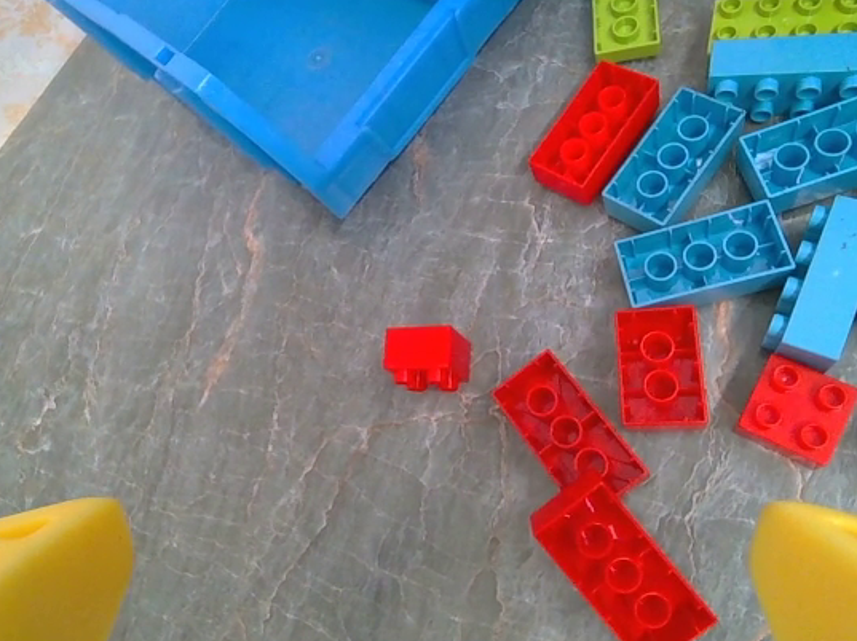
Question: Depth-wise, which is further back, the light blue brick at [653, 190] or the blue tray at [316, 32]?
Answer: The blue tray, I'd say.

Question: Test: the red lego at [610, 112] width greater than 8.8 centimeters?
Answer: no

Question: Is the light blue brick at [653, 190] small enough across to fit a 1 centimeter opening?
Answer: no

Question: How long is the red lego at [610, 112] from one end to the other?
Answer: It measures roughly 6.7 centimeters.

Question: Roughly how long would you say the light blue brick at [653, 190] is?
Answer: It's about 6.7 centimeters long.

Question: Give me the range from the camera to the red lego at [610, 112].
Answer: That's 29.8 centimeters.

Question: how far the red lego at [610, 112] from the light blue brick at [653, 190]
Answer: It comes to 4.4 centimeters.

